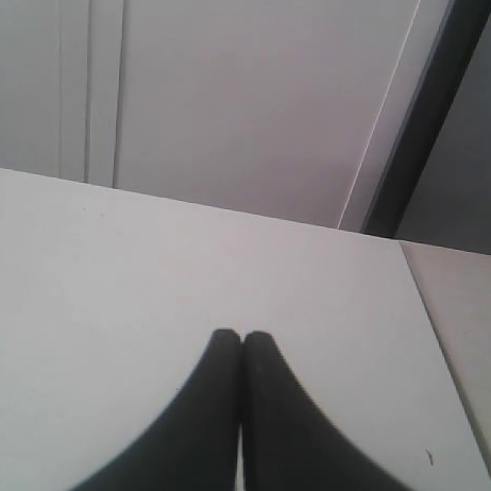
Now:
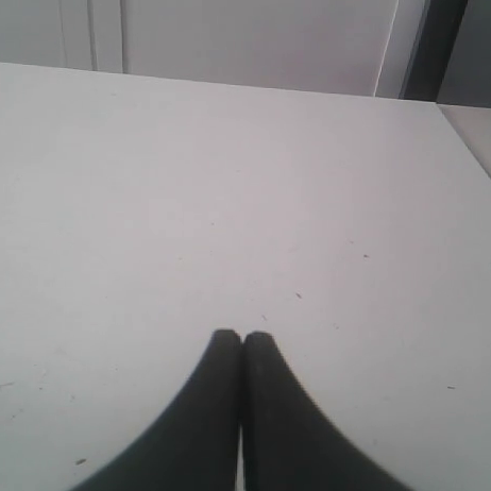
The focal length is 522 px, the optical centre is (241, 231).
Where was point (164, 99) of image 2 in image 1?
[147, 223]
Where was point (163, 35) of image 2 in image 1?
[155, 129]
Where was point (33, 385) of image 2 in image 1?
out of view
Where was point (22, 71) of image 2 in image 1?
[17, 182]
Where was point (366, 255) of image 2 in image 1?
hidden
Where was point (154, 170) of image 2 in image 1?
[129, 316]
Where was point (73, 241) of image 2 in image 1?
[45, 407]
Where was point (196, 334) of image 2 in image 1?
out of view
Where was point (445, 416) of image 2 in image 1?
out of view
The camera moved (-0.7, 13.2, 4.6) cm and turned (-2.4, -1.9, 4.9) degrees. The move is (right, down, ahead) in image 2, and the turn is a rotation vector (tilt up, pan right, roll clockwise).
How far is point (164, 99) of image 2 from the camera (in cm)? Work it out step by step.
In image 1: (147, 223)
Lens distortion: small
Without the rotation = (147, 223) rotated by (2.4, 1.9, -4.9) degrees = (163, 209)
Shift in y = 209 - 99 = 110 px
Pixels from centre = 209 - 231 = -22 px
Depth = (focal length × move down - pixels from centre × move ahead) / shift = (522 × 13.2 - (-22) × 4.6) / 110 = (6890.4 - (-101.2)) / 110 = 6991.6 / 110 = 63.6 cm
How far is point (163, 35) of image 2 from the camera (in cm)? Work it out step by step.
In image 1: (155, 129)
Lens distortion: small
Without the rotation = (155, 129) rotated by (2.4, 1.9, -4.9) degrees = (163, 114)
Shift in y = 114 - 35 = 79 px
Pixels from centre = 114 - 231 = -117 px
Depth = (focal length × move down - pixels from centre × move ahead) / shift = (522 × 13.2 - (-117) × 4.6) / 79 = (6890.4 - (-538.2)) / 79 = 7428.6 / 79 = 94.0 cm
